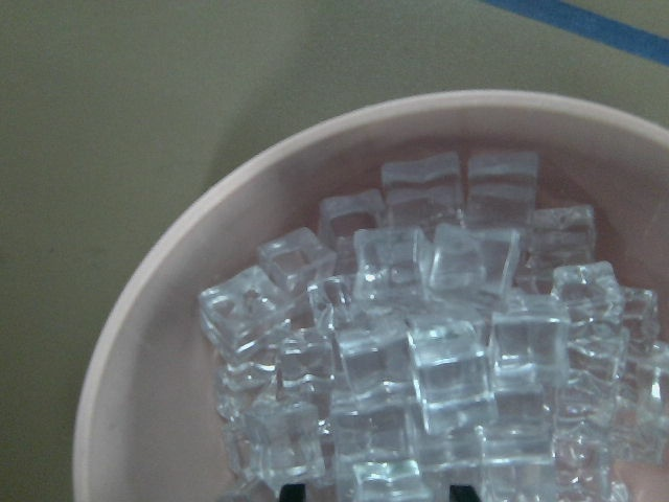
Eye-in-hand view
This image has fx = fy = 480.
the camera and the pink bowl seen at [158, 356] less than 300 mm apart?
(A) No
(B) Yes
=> B
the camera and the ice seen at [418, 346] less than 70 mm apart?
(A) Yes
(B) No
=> B
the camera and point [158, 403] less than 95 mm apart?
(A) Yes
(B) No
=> B
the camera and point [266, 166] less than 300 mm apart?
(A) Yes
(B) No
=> A
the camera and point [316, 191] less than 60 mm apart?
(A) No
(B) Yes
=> A
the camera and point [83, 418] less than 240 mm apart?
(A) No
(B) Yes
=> B
